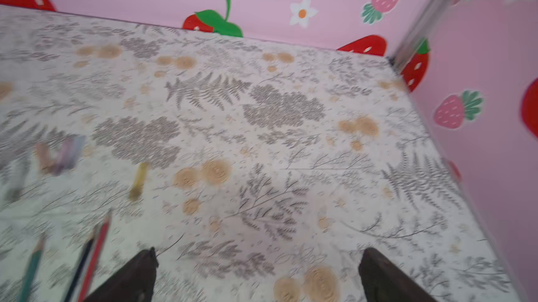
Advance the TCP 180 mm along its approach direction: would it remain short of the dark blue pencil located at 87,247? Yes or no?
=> No
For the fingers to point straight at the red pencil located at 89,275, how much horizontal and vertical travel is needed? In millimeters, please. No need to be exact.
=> Move the gripper 171 mm to the left and 118 mm down.
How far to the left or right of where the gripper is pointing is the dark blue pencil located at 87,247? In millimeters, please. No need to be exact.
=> My estimate is 184 mm to the left.
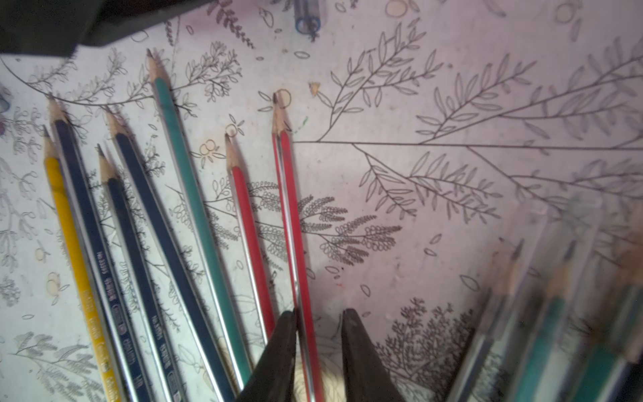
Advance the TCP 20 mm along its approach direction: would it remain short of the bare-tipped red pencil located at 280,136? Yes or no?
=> Yes
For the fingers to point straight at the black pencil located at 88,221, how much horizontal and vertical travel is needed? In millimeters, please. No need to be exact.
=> Move the gripper 124 mm to the left and 23 mm up.
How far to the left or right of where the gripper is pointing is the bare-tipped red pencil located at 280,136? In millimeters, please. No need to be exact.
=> My estimate is 17 mm to the left.
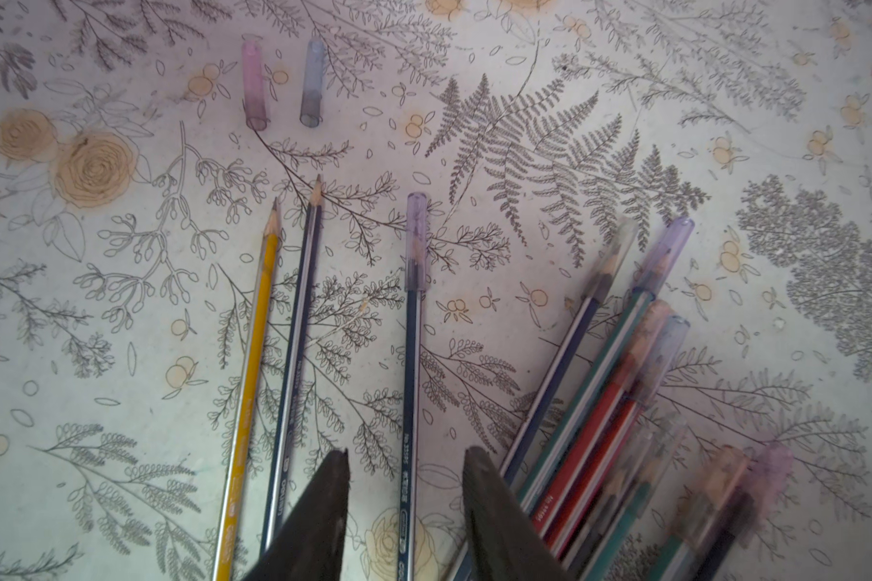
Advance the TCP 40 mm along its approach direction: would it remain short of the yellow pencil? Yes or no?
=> Yes
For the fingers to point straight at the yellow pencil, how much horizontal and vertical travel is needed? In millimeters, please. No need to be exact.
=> Move the gripper 64 mm to the left and 40 mm up.
